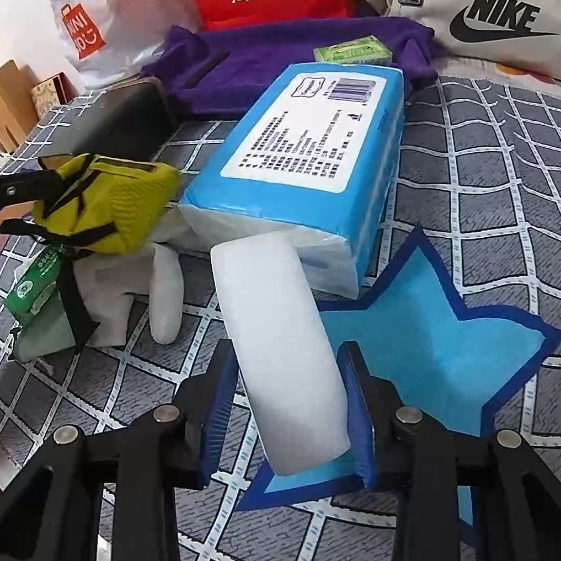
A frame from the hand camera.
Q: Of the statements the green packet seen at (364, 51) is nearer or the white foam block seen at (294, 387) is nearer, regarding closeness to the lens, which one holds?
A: the white foam block is nearer
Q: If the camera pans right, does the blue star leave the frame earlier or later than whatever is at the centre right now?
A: later
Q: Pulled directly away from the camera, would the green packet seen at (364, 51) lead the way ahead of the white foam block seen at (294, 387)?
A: yes
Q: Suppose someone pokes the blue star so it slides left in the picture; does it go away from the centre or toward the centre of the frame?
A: toward the centre
